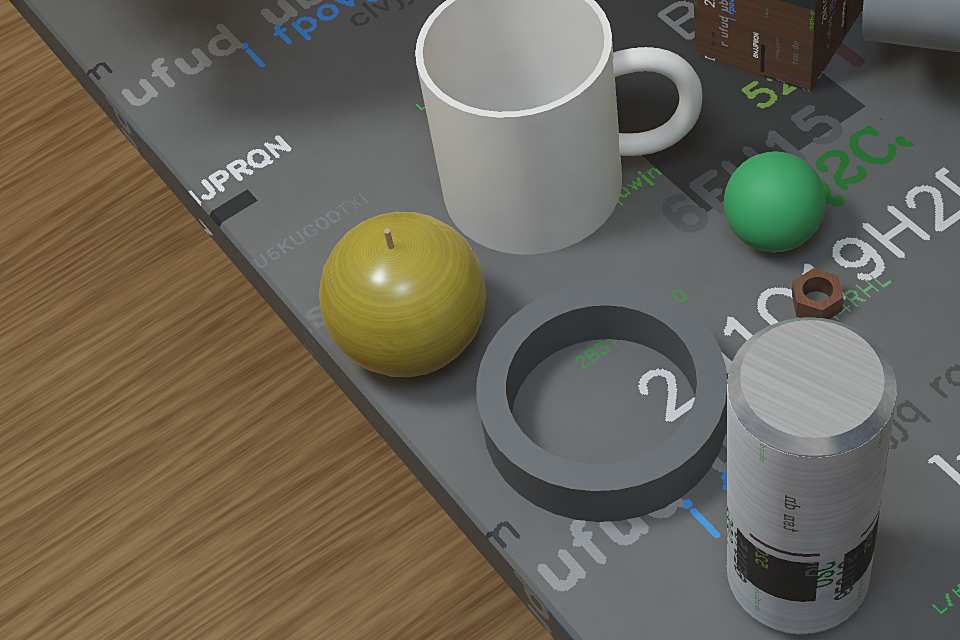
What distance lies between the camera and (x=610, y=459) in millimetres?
695

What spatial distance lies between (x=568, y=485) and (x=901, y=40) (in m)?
0.239

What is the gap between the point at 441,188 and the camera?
2.590 feet

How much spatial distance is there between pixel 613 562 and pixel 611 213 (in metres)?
0.174

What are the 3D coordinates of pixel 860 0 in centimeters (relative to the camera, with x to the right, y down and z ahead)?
(17.9, -15.1, 81.5)

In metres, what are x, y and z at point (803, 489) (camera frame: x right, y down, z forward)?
(0.103, 0.054, 0.553)

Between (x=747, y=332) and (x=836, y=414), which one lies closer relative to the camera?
(x=836, y=414)

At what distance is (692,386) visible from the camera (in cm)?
70.8

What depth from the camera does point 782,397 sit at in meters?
0.545

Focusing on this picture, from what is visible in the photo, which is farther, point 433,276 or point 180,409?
point 180,409

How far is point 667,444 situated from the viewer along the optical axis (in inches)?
26.29

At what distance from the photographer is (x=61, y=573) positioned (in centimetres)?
176.9

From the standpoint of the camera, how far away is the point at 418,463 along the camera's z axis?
713 mm

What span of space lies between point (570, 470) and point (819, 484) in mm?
138

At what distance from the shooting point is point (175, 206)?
204.6 centimetres

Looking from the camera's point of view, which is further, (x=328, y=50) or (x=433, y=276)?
(x=328, y=50)

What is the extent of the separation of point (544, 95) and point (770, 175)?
125 millimetres
